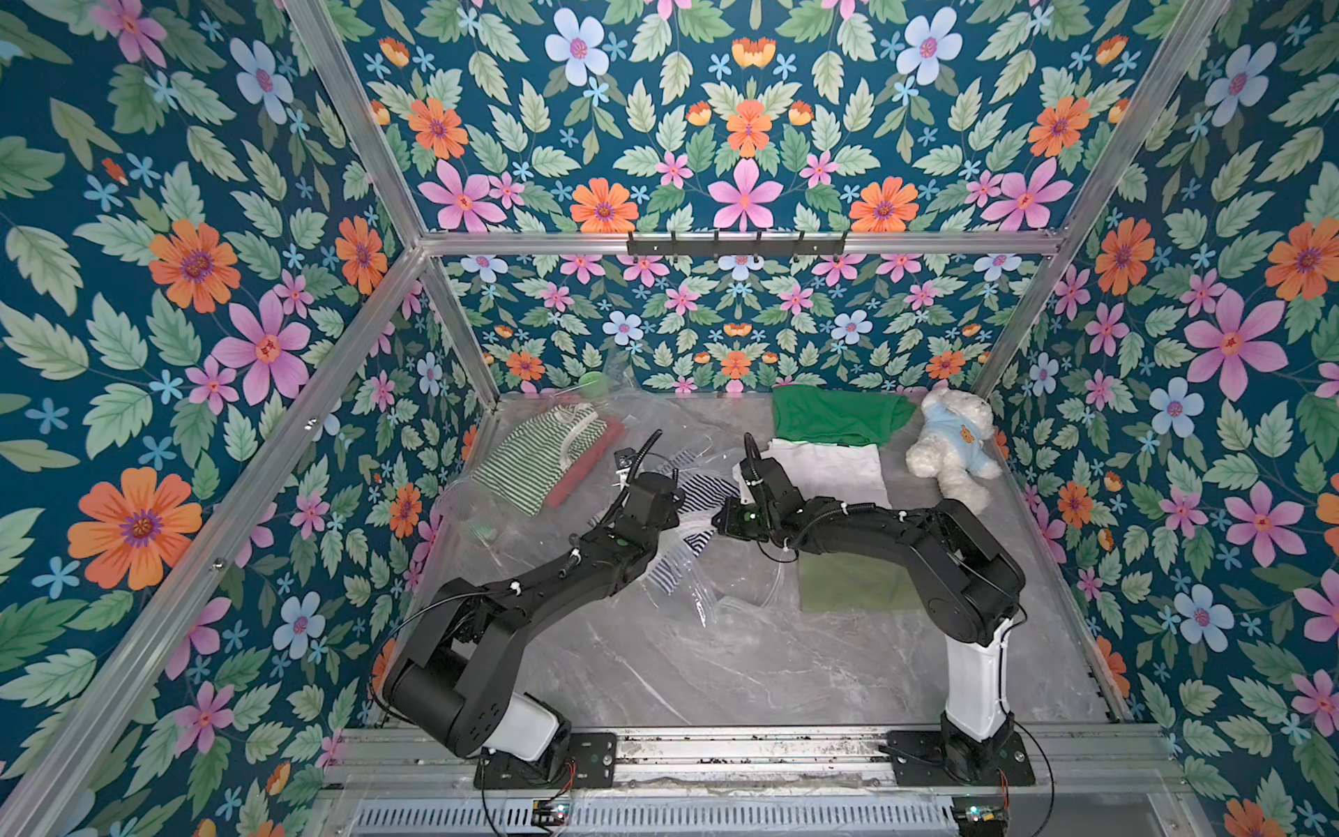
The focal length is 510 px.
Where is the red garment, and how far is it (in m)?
(592, 453), 1.062 m
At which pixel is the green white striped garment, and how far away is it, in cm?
(523, 468), 103.9 cm
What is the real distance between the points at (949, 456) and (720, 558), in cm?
50.3
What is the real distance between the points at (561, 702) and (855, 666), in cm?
47.7
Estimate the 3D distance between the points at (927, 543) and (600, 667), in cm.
57.4
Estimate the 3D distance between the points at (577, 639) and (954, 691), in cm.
57.9
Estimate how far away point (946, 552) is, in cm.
58.2
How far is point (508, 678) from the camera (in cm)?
45.6
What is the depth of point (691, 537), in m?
0.944
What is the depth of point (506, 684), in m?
0.459
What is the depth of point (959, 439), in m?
1.034
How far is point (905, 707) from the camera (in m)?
0.800
